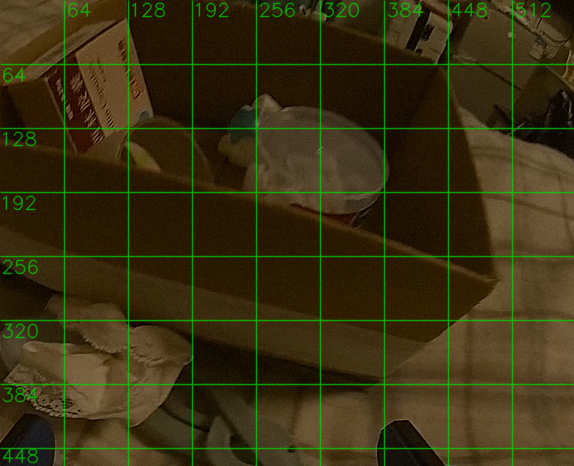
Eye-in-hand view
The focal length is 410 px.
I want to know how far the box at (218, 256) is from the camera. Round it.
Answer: About 5 inches
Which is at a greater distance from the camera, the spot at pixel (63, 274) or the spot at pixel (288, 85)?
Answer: The spot at pixel (288, 85)
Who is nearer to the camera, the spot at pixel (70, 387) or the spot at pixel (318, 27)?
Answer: The spot at pixel (70, 387)
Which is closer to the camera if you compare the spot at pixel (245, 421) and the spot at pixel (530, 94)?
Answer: The spot at pixel (245, 421)
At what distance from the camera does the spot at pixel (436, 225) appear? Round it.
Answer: About 7 inches
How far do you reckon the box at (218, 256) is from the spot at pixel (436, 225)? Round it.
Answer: About 4 inches
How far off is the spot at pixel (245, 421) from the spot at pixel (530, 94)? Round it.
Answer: About 86 inches
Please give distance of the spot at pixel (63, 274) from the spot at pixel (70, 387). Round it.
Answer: About 2 inches
